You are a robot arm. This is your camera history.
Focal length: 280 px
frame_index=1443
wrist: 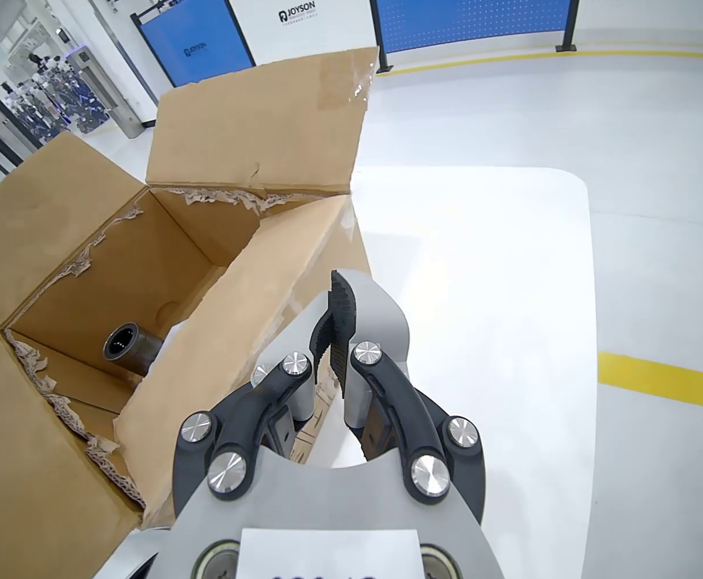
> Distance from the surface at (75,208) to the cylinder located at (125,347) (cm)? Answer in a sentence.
In the real scene, the cylinder located at (125,347) and the surface at (75,208) are separated by 19.1 cm, point to point.
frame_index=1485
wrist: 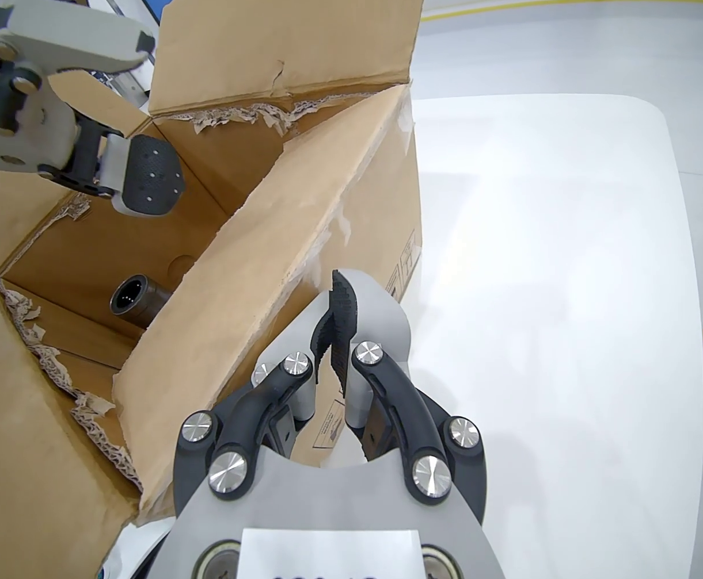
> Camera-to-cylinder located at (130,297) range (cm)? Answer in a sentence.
As far as I can tell, the cylinder located at (130,297) is 27.6 cm from the camera.
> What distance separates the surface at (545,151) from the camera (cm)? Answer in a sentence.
In camera coordinates, the surface at (545,151) has a depth of 31.3 cm.
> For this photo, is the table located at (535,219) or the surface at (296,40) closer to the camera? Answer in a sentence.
Between the table located at (535,219) and the surface at (296,40), the one more in the foreground is the surface at (296,40).
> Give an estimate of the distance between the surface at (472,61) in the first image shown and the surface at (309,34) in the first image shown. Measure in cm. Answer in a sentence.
The estimated distance from the surface at (309,34) in the first image shown to the surface at (472,61) in the first image shown is 148.7 cm.
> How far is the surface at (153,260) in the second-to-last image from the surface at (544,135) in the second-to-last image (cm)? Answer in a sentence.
Taking depth into account, the surface at (153,260) in the second-to-last image and the surface at (544,135) in the second-to-last image are 181.8 cm apart.
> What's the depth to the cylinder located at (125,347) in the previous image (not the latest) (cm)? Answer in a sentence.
The distance from the camera to the cylinder located at (125,347) in the previous image (not the latest) is 30.1 cm.
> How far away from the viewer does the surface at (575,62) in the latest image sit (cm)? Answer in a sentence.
Looking through the camera, the surface at (575,62) in the latest image is about 131.7 cm away.
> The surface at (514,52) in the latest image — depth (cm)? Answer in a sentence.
The surface at (514,52) in the latest image has a depth from the camera of 150.7 cm.
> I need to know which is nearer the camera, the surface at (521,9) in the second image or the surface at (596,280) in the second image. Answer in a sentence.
Measured from the camera, the closer of the surface at (521,9) in the second image and the surface at (596,280) in the second image is the surface at (596,280) in the second image.
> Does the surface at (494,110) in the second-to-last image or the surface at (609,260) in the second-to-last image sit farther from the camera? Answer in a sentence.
From the camera's viewpoint, the farther of the surface at (494,110) in the second-to-last image and the surface at (609,260) in the second-to-last image is the surface at (494,110) in the second-to-last image.
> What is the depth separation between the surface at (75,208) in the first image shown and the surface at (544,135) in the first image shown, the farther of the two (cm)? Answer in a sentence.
The front-to-back separation from the surface at (75,208) in the first image shown back to the surface at (544,135) in the first image shown is 109.8 cm.
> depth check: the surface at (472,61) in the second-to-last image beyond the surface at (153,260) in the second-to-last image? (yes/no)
yes
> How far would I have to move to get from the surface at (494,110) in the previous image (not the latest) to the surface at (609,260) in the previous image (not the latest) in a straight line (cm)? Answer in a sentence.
The straight-line distance between the surface at (494,110) in the previous image (not the latest) and the surface at (609,260) in the previous image (not the latest) is 120.3 cm.
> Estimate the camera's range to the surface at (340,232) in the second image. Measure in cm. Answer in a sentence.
The surface at (340,232) in the second image sits 13.9 cm from the camera.
